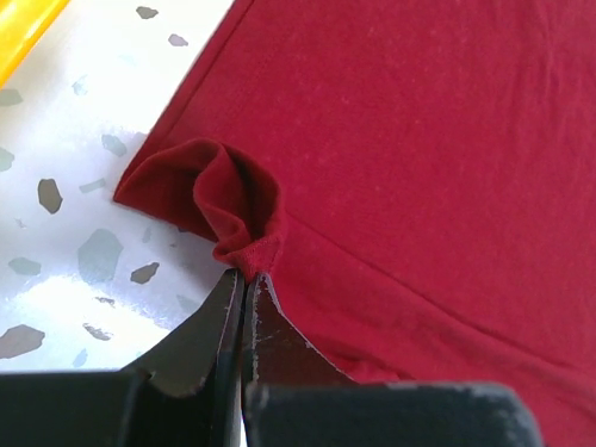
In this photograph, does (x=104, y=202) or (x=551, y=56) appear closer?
(x=104, y=202)

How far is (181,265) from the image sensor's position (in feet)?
0.699

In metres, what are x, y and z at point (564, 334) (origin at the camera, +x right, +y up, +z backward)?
(0.242, -0.101, -0.438)

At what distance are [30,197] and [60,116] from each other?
3.3 cm

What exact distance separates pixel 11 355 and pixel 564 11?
1.343 feet

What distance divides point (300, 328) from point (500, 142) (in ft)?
0.639

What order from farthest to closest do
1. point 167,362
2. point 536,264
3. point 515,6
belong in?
1. point 536,264
2. point 515,6
3. point 167,362

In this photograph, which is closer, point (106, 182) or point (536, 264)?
point (106, 182)

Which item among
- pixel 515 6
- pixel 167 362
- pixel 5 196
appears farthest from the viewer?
pixel 515 6

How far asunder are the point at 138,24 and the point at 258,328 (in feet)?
0.472

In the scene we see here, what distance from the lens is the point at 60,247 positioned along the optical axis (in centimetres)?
18.1

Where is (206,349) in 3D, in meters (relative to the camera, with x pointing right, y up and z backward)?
(-0.017, -0.023, -0.085)

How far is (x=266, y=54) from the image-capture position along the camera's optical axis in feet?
0.704

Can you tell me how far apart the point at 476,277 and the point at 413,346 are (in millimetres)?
73

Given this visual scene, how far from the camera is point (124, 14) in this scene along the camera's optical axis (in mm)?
177

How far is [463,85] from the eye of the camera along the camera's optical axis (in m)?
0.297

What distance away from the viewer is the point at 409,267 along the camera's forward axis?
0.301 metres

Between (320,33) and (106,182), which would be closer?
(106,182)

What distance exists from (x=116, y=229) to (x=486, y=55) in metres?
0.255

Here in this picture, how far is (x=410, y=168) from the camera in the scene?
28.5cm

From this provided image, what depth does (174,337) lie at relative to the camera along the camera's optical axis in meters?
0.091

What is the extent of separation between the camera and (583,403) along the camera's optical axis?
0.475 meters

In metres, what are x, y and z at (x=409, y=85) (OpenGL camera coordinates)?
(0.064, 0.080, -0.270)
